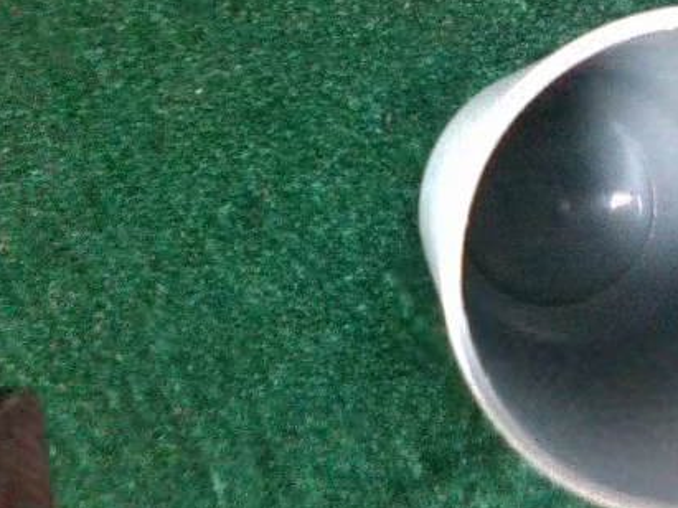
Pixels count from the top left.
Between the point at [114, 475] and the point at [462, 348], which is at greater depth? The point at [114, 475] is more distant.
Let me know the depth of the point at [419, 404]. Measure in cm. Approximately 24.5 cm.
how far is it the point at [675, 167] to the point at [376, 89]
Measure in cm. Somewhere around 7.1 cm.
